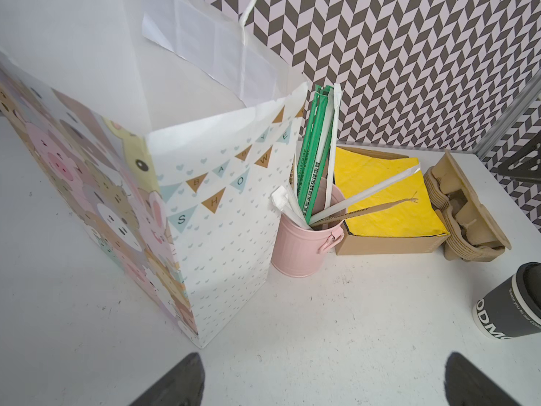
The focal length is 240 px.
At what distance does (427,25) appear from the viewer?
47.2 centimetres

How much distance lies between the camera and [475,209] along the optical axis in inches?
15.56

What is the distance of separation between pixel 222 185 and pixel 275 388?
0.806 feet

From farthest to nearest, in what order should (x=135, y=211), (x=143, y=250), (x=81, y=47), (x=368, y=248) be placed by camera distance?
(x=368, y=248)
(x=81, y=47)
(x=143, y=250)
(x=135, y=211)

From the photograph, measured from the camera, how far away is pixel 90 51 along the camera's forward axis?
0.879ft

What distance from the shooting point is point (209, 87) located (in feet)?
0.83

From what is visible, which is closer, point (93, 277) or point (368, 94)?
point (93, 277)

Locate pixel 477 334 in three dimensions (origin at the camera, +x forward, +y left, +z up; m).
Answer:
(0.326, -0.337, -0.200)

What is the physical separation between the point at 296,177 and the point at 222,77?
0.14 meters

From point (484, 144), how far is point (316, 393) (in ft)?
2.86

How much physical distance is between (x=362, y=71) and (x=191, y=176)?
20.66 inches

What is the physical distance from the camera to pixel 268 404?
26.4cm

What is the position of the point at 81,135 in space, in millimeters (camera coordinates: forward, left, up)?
(137, 85, 28)

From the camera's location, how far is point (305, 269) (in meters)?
0.36

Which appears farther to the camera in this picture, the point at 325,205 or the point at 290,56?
the point at 290,56

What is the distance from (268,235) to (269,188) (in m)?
0.07

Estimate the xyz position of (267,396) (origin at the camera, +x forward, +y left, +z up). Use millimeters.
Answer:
(269, 4, -209)

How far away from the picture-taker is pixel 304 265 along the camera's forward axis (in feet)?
1.14

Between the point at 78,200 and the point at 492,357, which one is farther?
the point at 492,357

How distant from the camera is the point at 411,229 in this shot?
0.40 metres

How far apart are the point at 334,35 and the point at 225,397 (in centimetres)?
56.8

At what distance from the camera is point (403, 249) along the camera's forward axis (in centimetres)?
40.7

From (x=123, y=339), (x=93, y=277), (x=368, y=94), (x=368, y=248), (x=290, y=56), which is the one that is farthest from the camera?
(x=368, y=94)
